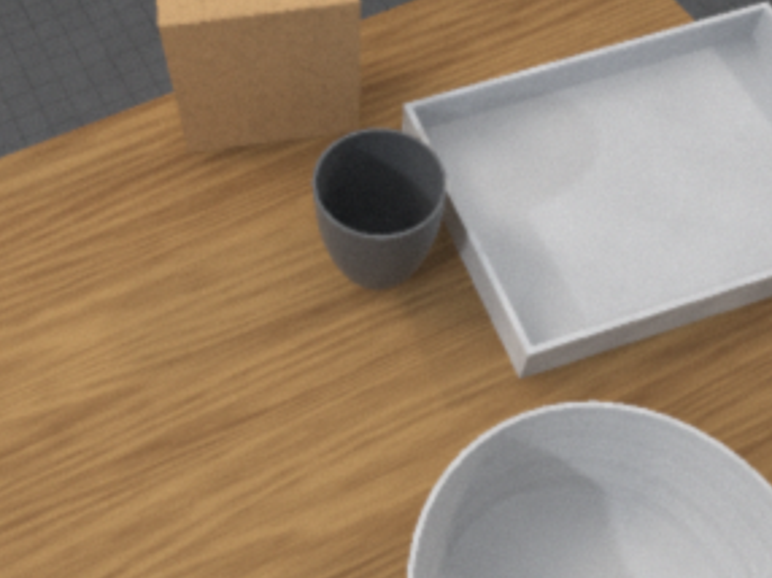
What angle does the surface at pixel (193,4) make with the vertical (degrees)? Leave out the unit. 90
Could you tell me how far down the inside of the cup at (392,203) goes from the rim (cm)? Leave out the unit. 5.3
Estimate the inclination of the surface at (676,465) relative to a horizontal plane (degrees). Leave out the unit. 80
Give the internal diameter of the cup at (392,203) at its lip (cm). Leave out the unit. 5.1
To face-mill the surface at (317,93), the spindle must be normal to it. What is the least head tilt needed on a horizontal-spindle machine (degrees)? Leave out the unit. 0
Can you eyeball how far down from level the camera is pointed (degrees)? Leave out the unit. 61
